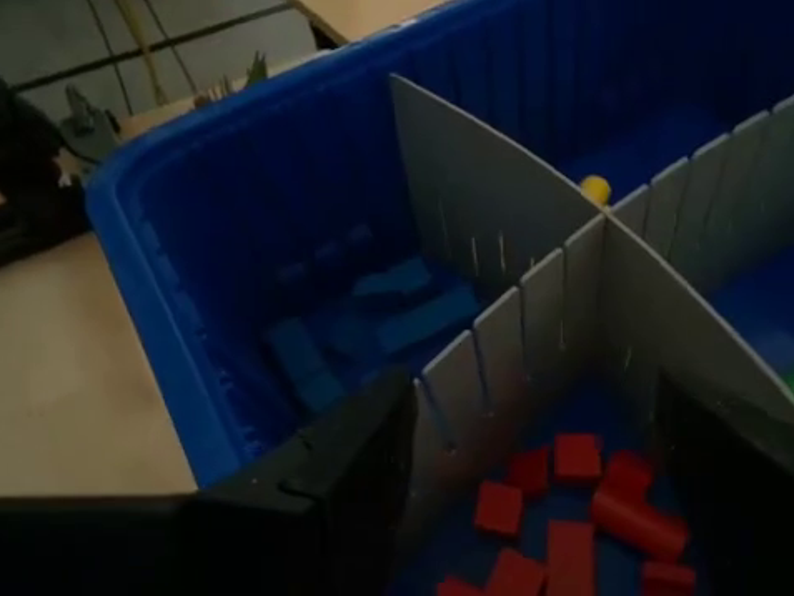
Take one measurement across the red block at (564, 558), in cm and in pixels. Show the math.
Physical size ≈ 2.8 cm
Edge pixels: (548, 558), (593, 558)
Size in the image = 593 − 548 = 45 px
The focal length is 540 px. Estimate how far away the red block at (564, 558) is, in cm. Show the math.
Depth = focal length × physical size / size in the image = 540 × 2.8 / 45 = 33.6 cm
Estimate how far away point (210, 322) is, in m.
0.286
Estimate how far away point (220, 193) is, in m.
0.349
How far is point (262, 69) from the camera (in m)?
0.530
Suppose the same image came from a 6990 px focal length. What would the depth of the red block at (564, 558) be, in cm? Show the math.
Depth = focal length × physical size / size in the image = 6990 × 2.8 / 45 = 434.9 cm
